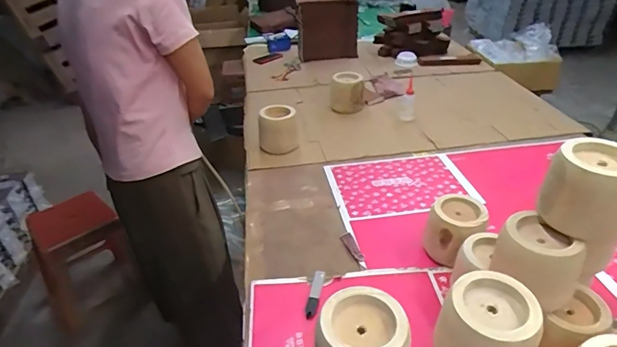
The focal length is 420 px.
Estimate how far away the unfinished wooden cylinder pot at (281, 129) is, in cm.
147.5
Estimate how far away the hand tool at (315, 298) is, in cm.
95.3
